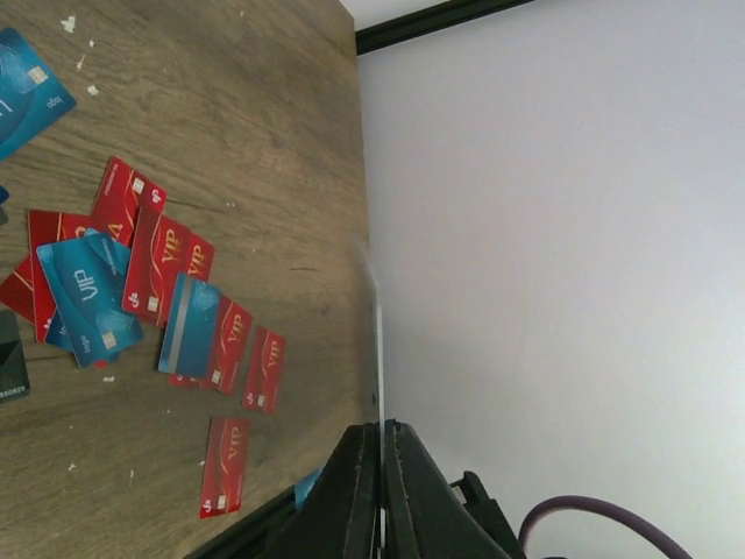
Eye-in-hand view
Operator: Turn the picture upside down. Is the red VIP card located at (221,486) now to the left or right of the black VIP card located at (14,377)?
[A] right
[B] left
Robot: [B]
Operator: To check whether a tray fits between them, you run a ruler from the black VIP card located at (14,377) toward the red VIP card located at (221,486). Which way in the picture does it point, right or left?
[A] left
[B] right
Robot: [B]
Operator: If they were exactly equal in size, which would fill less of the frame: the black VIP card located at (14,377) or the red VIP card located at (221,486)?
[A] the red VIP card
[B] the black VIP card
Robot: [A]
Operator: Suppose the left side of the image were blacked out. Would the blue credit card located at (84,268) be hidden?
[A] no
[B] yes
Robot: [B]
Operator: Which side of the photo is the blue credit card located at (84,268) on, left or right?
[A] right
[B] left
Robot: [B]
